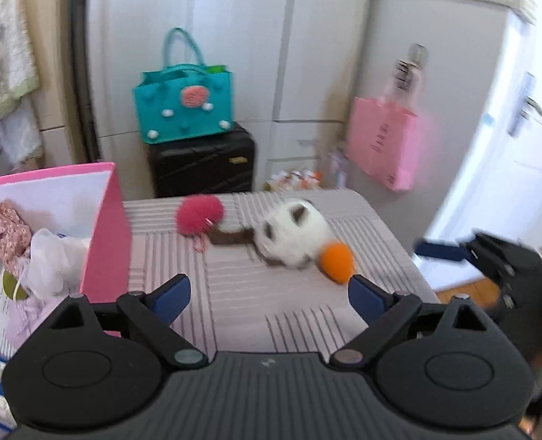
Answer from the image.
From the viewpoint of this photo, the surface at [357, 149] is 100.5 cm away.
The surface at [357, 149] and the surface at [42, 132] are 131.1 cm apart.
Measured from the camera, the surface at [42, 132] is 79.5 cm away.
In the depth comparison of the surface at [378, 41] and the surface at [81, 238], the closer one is the surface at [81, 238].
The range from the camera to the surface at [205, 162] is 82.8 cm.
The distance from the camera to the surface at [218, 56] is 82.1 cm.
